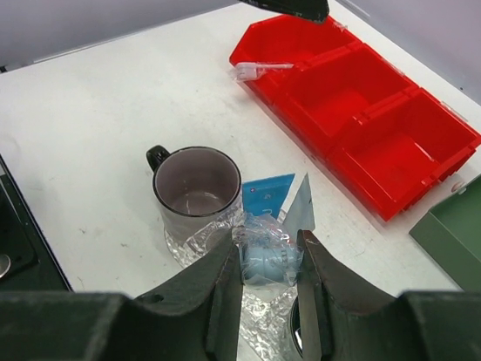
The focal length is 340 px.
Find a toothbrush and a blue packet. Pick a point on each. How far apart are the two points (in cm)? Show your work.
Toothbrush: at (262, 268), depth ≈ 12.5 cm
Blue packet: at (267, 194), depth ≈ 29.3 cm
Gap in the image plane ≈ 2.6 cm
Depth gap = 29.3 - 12.5 = 16.8 cm
Total distance = √(gap in the image plane² + depth gap²) = √(2.6² + 16.8²) = 17.0 cm
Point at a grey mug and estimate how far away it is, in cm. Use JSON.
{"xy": [196, 187], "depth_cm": 42.3}
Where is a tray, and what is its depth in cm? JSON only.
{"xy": [262, 324], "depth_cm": 36.6}
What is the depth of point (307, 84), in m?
0.515
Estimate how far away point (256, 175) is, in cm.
47.5
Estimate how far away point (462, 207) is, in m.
0.492
